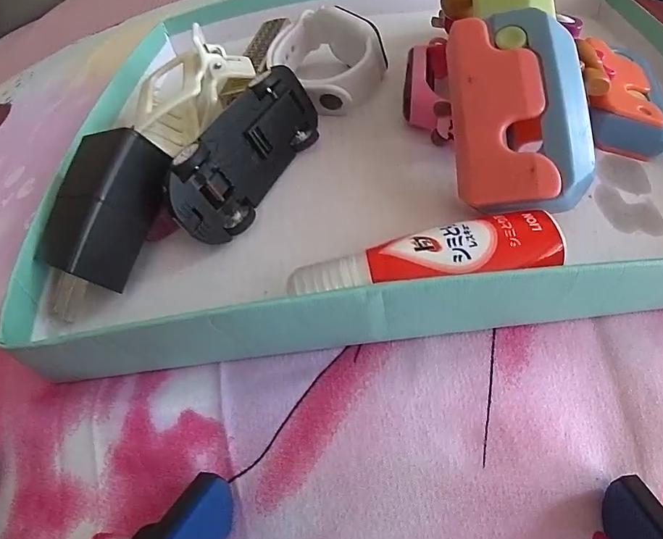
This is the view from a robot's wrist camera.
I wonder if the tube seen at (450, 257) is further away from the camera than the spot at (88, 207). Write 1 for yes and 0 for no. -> 0
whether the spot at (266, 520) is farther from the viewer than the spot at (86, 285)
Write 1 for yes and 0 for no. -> 0
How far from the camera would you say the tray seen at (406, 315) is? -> 10.8 cm or so.
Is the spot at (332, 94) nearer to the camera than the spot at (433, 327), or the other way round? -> The spot at (433, 327) is nearer the lens.
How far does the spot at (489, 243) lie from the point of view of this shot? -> Close to 10.9 cm.
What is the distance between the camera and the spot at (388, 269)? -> Its depth is about 11.2 cm.
